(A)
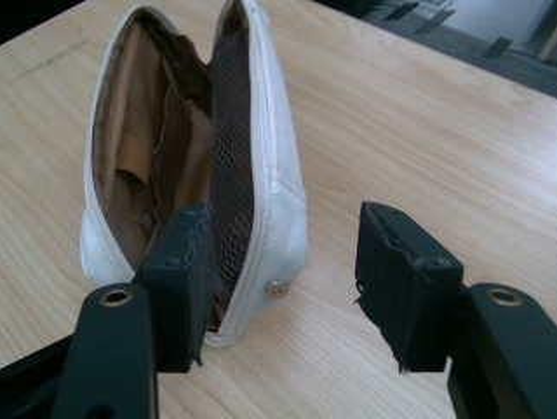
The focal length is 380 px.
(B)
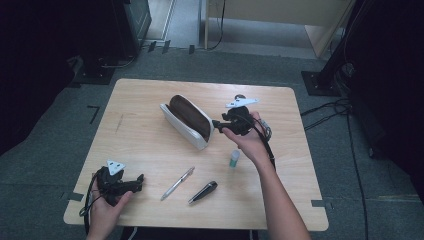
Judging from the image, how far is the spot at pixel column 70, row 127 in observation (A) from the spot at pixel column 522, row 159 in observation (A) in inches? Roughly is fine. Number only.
14

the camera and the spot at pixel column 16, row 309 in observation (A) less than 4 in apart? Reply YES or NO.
NO

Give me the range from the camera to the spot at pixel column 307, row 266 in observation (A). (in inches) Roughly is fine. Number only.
10

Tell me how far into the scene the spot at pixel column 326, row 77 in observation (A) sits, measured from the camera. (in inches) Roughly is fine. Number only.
14

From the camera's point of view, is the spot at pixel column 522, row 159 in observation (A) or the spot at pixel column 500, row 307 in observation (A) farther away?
spot at pixel column 522, row 159 in observation (A)

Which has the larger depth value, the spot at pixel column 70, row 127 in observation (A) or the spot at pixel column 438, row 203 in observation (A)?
spot at pixel column 70, row 127 in observation (A)

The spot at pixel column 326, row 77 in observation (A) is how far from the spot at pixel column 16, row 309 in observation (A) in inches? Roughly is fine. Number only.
12

